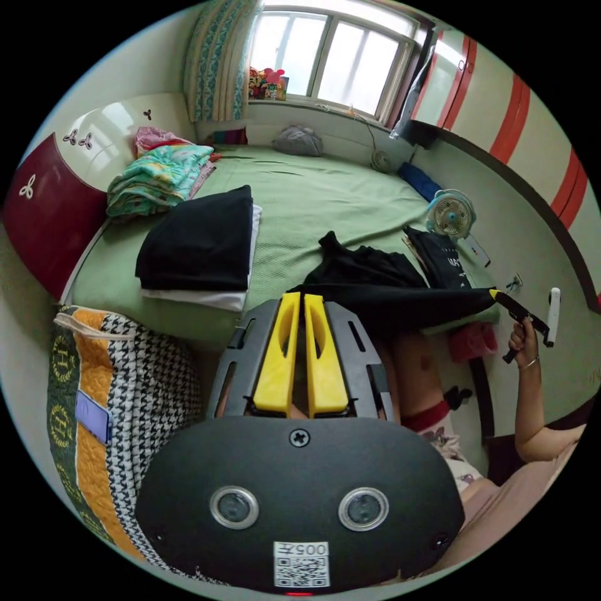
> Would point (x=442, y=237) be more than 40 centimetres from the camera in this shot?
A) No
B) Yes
B)
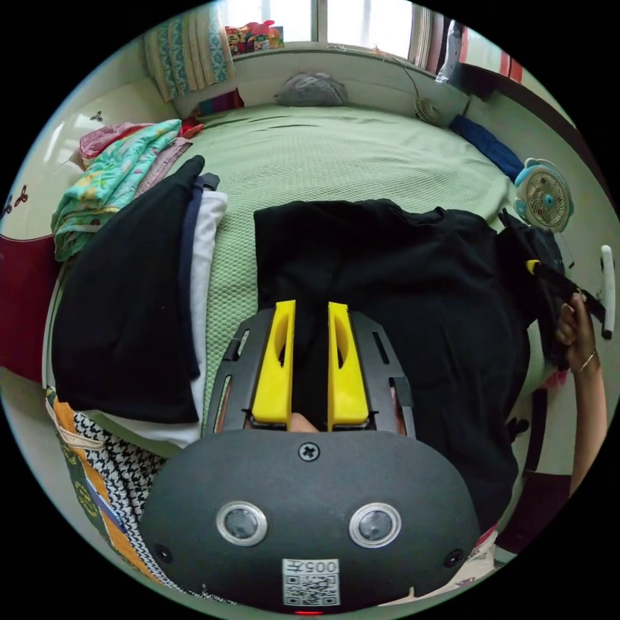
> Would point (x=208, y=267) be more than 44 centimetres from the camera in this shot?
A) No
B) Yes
A)
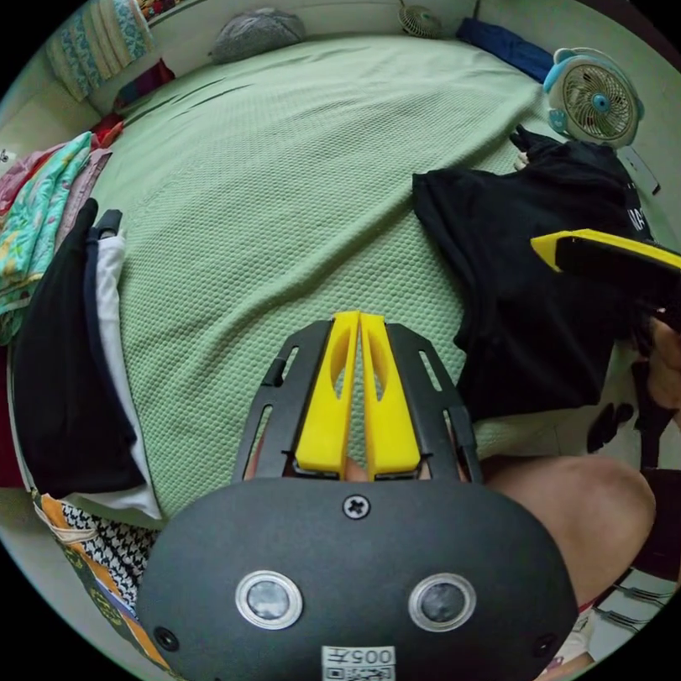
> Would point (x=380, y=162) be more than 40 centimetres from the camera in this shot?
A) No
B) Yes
A)
